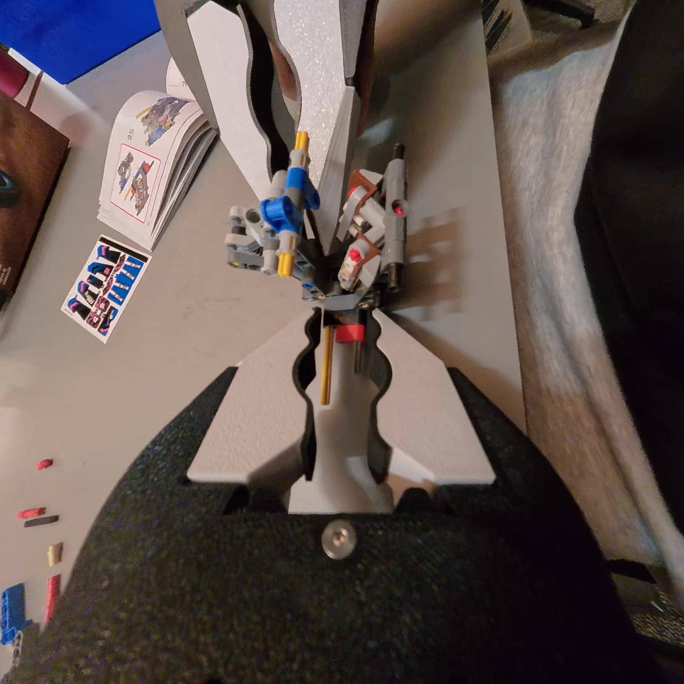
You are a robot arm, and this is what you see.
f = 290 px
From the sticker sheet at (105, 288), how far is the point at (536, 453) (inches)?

12.5in

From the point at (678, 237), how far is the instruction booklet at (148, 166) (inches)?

13.1in

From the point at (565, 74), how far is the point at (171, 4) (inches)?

9.2in

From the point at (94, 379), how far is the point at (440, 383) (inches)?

10.3in

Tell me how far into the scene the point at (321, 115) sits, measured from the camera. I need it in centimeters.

11.3cm

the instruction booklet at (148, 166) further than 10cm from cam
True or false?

True

